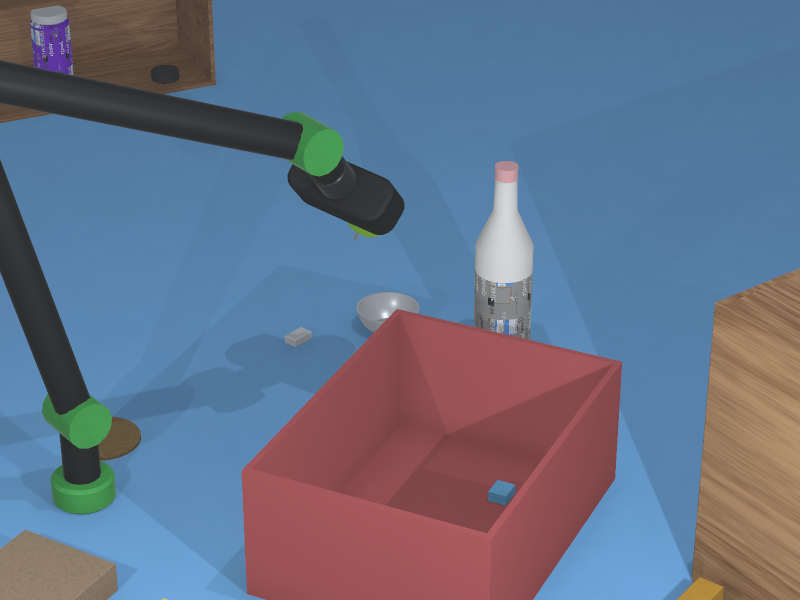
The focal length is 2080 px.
extra camera distance pixel column 759, row 175 compared to pixel column 53, row 412	86 cm.
extra camera distance the bowl seen at column 383, row 307 compared to the block seen at column 501, row 492	40 cm.
extra camera distance pixel column 315, row 99 compared to the bottle seen at column 504, row 262	90 cm.
pixel column 72, row 503 camera distance	250 cm.
sensor-to-pixel column 628, row 384 distance	278 cm.
true distance the block seen at column 501, row 492 to the bottle seen at column 504, row 262	33 cm.
pixel column 539, row 365 depth value	254 cm.
